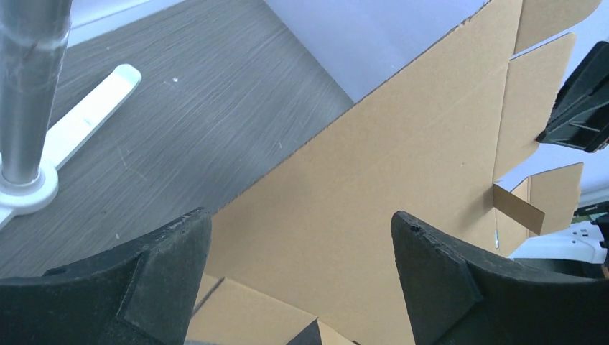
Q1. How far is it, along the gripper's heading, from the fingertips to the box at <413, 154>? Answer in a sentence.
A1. Along the tool axis, the box at <413, 154> sits beyond the tool tip by 2.7 inches.

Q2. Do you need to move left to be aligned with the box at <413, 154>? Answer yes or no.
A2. no

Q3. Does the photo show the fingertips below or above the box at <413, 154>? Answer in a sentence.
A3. In the photo, the fingertips are below the box at <413, 154>.

